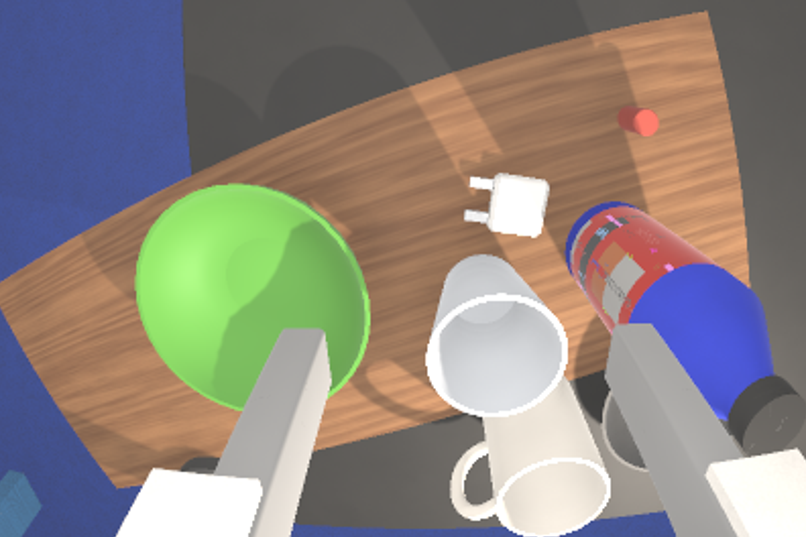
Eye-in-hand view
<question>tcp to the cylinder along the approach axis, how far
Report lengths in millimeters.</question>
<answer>168 mm</answer>
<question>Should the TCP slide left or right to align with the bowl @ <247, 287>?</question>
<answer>Left</answer>
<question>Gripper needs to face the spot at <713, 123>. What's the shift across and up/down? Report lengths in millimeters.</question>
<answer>Right: 184 mm, up: 55 mm</answer>
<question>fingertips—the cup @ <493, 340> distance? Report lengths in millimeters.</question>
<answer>193 mm</answer>
